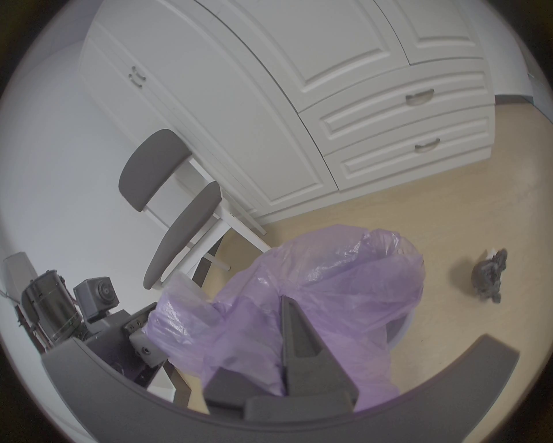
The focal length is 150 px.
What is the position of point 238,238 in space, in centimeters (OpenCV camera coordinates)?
(-27.4, 12.1, 105.9)

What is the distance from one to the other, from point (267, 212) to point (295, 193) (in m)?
0.220

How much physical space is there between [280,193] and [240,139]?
31.0 cm

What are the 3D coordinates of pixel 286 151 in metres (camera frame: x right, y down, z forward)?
(0.039, -0.269, 0.540)

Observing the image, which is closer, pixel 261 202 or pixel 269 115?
pixel 269 115

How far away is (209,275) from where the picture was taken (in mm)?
1005

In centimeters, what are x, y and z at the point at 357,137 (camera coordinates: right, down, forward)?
(27.7, -29.0, 43.3)

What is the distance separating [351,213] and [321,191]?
0.540 feet

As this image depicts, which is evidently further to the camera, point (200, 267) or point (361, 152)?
point (200, 267)

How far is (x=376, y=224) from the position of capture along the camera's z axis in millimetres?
506

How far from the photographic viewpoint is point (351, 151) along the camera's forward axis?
0.479 m

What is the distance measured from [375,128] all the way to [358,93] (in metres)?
0.130

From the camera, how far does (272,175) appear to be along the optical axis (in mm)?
645

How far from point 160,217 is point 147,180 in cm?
22.5

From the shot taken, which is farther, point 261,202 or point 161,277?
point 261,202

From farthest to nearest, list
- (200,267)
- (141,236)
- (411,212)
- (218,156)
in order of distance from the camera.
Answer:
1. (200,267)
2. (141,236)
3. (218,156)
4. (411,212)

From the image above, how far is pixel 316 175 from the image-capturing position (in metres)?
0.594

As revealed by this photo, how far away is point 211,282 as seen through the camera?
3.073ft

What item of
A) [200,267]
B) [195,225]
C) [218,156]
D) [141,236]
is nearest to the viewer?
[195,225]

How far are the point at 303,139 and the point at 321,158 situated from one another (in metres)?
0.102

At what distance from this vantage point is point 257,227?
0.862 m

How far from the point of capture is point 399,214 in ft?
1.513

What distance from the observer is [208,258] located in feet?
2.618
